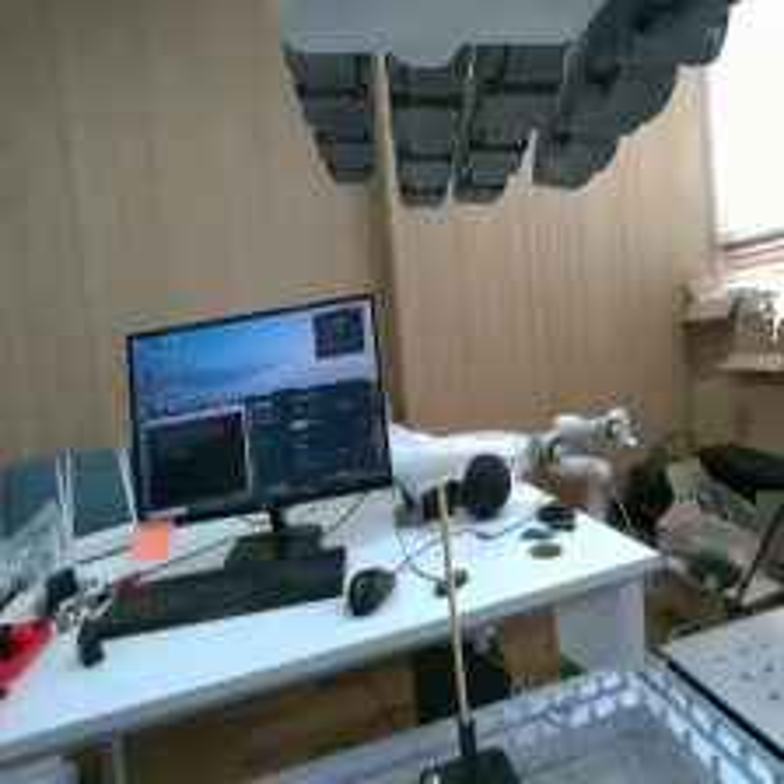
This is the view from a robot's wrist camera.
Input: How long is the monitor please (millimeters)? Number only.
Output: 534
